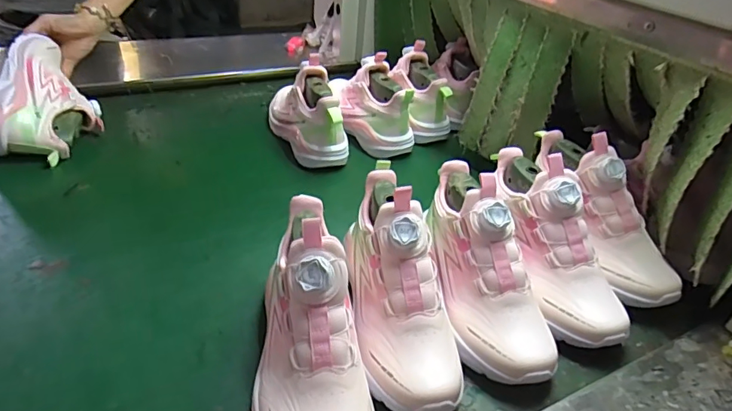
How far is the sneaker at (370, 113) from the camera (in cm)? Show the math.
Edge pixels: (359, 68), (410, 152)
Actual size across the line of sight ≈ 16.7 cm
Apparent size = √((410 - 359)² + (152 - 68)²) = 98 px
Focal length ≈ 480 px
Depth = focal length · actual size / apparent size = 480 · 16.7 / 98 = 81.8 cm
